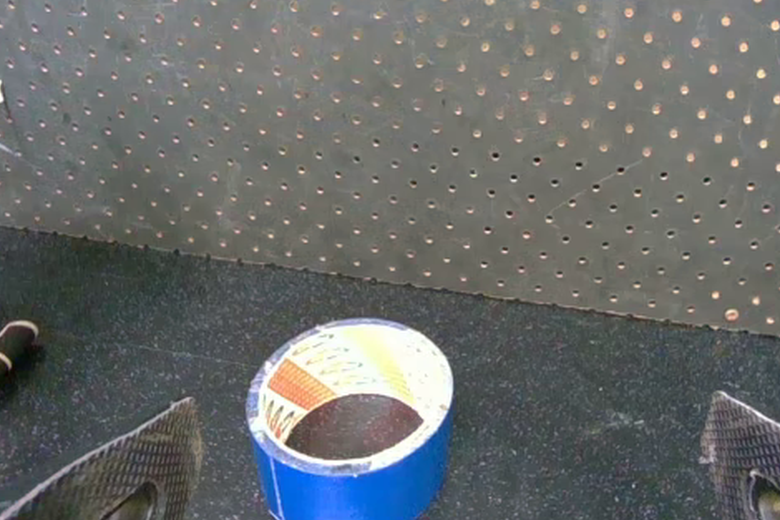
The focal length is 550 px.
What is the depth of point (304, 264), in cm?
40.2
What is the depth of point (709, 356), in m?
0.343
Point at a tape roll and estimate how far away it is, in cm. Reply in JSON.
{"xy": [351, 389], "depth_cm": 29.1}
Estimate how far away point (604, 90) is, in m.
0.311
